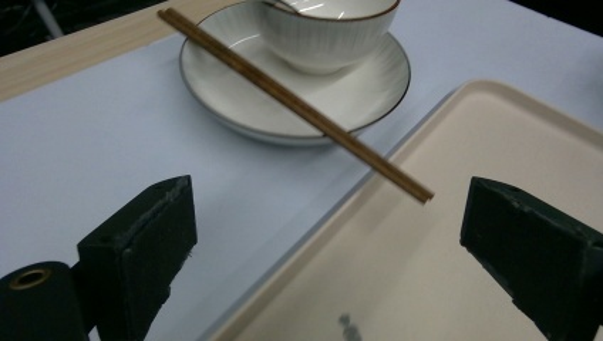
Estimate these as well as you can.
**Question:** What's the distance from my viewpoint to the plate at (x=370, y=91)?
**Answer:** 10 in

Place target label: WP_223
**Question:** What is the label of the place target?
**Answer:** The place target is labelled WP_223.

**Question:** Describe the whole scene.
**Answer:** A pale bowl sits on a matching plate with a dark rim, and brown chopsticks rest across the plate and reach over a beige tray. They are on a light-coloured surface with a strip of wood at one edge. Two dark gripper jaws are visible at the sides of the view.

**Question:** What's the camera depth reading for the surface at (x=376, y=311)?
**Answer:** 7 in

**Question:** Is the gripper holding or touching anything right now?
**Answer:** No, the gripper's jaws are open and don't appear to be holding anything.

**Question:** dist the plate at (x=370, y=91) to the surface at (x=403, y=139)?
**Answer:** 2 in

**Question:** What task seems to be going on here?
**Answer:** Tidying or setting out tableware

